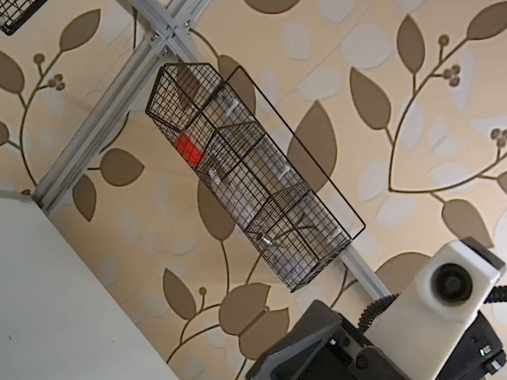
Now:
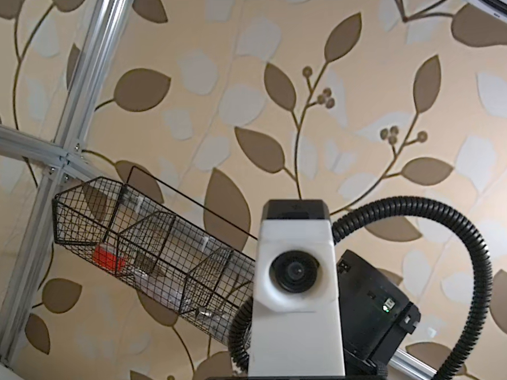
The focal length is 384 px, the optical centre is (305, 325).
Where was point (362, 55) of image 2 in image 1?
[504, 46]
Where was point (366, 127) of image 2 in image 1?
[481, 120]
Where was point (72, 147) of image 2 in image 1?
[183, 21]
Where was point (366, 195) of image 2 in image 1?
[456, 187]
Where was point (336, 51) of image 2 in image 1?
[480, 31]
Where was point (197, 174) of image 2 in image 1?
[297, 99]
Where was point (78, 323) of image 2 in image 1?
[129, 202]
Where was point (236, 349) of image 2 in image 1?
moved
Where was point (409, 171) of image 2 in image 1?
[505, 179]
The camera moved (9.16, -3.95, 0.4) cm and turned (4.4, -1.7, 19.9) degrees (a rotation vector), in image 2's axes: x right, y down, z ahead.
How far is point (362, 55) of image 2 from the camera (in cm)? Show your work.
Match in image 1: (504, 46)
Lens distortion: small, but non-square pixels can throw off triangulation
Estimated depth ≈ 65.4 cm
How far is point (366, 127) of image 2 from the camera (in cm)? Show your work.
Match in image 1: (481, 120)
Lens distortion: small, but non-square pixels can throw off triangulation
Estimated depth ≈ 67.0 cm
